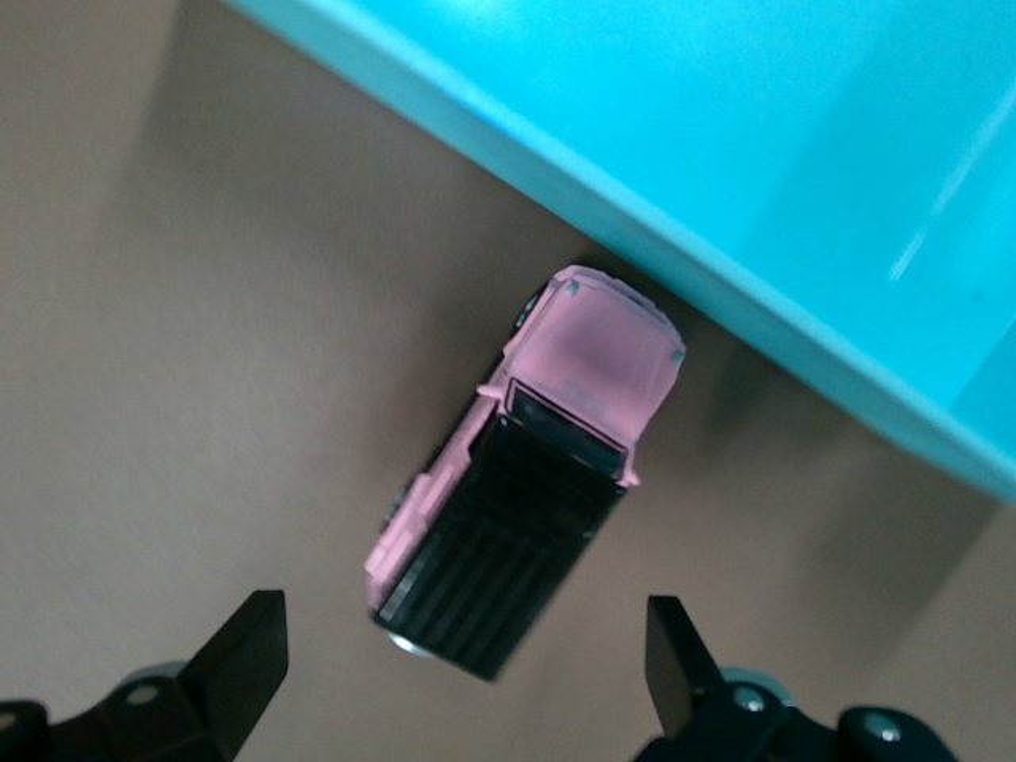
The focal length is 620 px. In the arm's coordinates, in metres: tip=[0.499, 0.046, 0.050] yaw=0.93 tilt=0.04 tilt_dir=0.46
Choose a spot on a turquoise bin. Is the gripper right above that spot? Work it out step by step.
Turquoise bin: at (799, 162)
Going straight down, the gripper lands at: (472, 583)
Offset right in the image ≈ 0.114 m
Offset up in the image ≈ 0.126 m
Image right, in the arm's axes = (cos(yaw), sin(yaw)) = (cos(0.93), sin(0.93)) = (0.598, 0.802)
Image up, in the arm's axes = (-sin(yaw), cos(yaw)) = (-0.802, 0.598)
Move = offset right × image right + offset up × image up = 0.114 × (0.598, 0.802) + 0.126 × (-0.802, 0.598) = (-0.033, 0.167) m
Target = tip + move = (0.499, 0.046) + (-0.033, 0.167) = (0.466, 0.213) m
Distance to move = √((-0.033)² + 0.167²) = 0.170 m
Lined up (within 0.02 m)? 0.170 ≥ 0.02, so no
